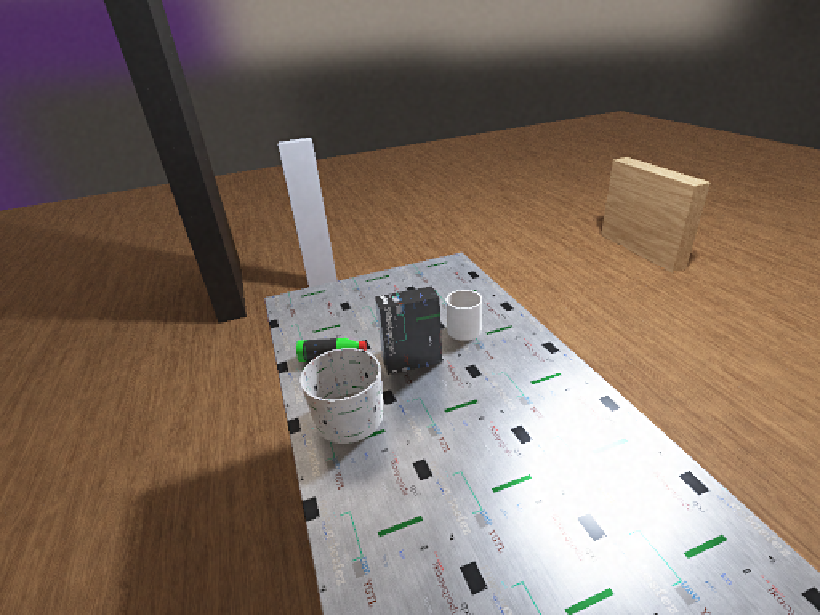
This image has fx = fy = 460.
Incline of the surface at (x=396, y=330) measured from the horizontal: 90 deg
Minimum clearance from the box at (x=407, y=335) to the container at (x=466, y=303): 6.1 cm
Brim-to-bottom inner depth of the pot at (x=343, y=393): 11.6 cm
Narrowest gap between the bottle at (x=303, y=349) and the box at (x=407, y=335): 4.1 cm
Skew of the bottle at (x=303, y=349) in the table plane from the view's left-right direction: 0 deg
